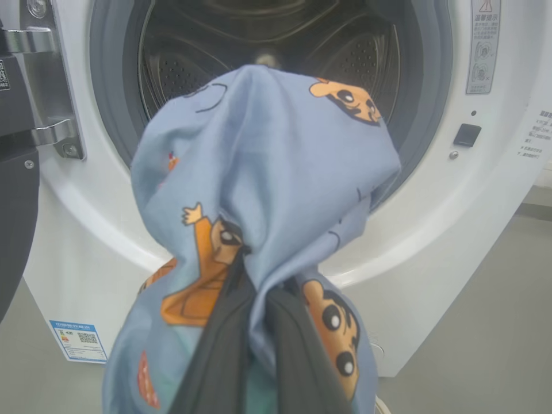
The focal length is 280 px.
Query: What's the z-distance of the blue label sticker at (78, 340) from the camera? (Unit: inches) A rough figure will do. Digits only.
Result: 16
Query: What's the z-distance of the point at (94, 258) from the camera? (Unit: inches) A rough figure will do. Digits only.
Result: 12
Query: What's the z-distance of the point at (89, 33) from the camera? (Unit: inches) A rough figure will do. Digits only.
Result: 8
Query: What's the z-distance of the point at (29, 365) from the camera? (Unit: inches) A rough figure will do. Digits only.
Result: 17
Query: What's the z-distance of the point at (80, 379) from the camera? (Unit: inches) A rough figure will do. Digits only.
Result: 17
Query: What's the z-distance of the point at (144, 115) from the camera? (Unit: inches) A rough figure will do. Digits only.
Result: 10
